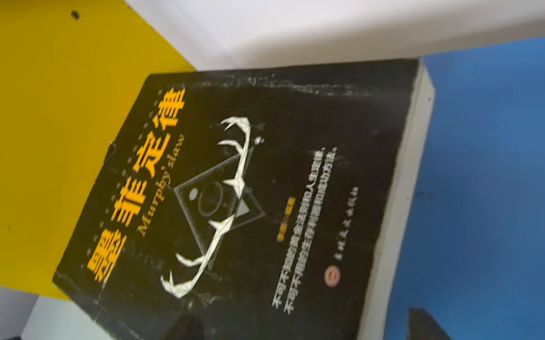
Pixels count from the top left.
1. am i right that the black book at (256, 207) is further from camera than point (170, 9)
no
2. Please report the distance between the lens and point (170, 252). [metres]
Approximately 0.183 metres.
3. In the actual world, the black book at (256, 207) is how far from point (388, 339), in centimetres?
Roughly 8.2 centimetres in a straight line.
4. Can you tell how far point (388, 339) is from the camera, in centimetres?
Depth: 16.0 centimetres.
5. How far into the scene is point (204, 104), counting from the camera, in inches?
8.3 inches.
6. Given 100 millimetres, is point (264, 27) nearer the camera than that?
no
